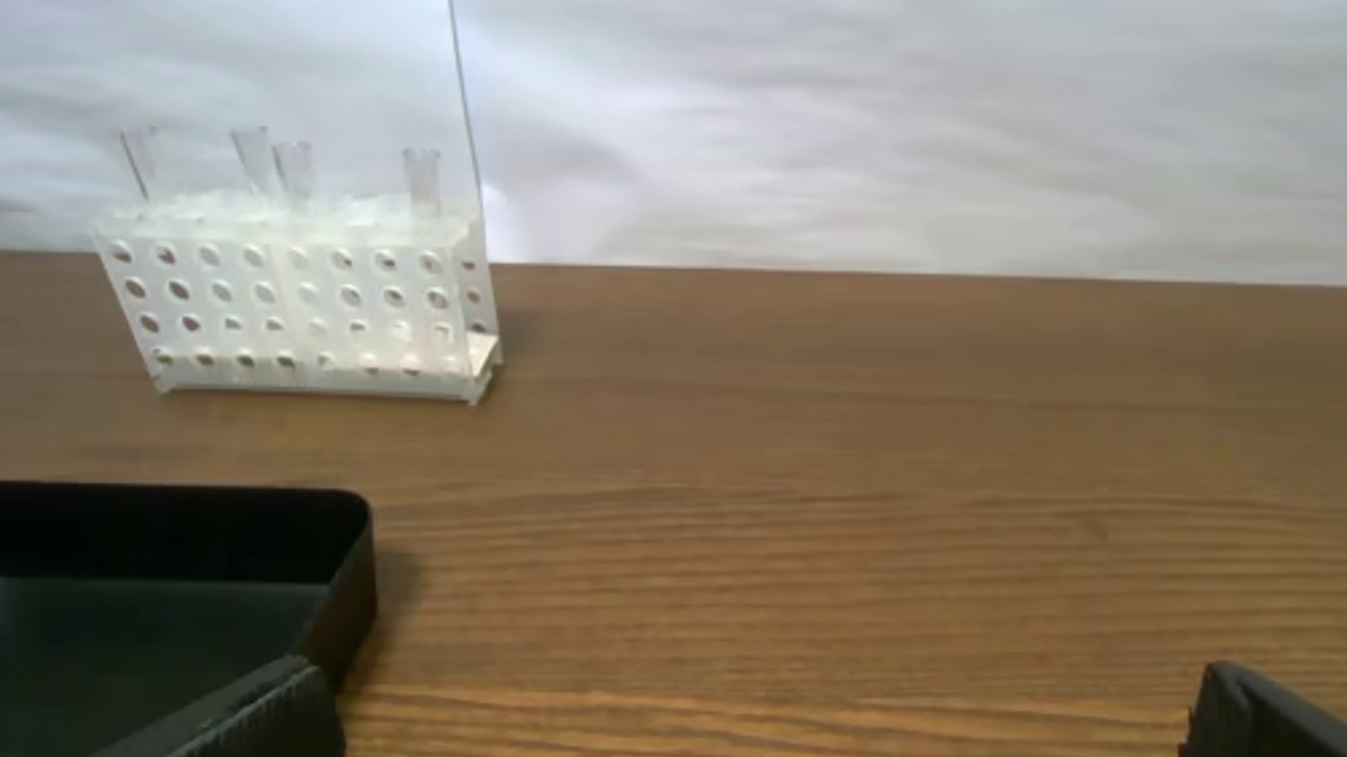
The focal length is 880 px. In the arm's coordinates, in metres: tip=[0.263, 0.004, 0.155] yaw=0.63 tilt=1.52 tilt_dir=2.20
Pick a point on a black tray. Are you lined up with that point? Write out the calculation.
Black tray: at (105, 597)
Spot straight below the gripper: below the picture
Gap right in the picture ~ -0.255 m
Gap up in the picture ~ 0.186 m
Picture right, in the arm's axes = (cos(yaw), sin(yaw)) = (cos(0.63), sin(0.63)) = (0.808, 0.589)
Picture up, in the arm's axes = (-sin(yaw), cos(yaw)) = (-0.589, 0.808)
Move = gap right * picture right + gap up * picture up = -0.255 * (0.808, 0.589) + 0.186 * (-0.589, 0.808) = (-0.316, 0.000) m
Goal = tip + move = (0.263, 0.004) + (-0.316, 0.000) = (-0.053, 0.004) m
Distance to move = sqrt((-0.316)**2 + 0.000**2) = 0.316 m
Lined up (within 0.02 m)? 0.316 >= 0.02, so no
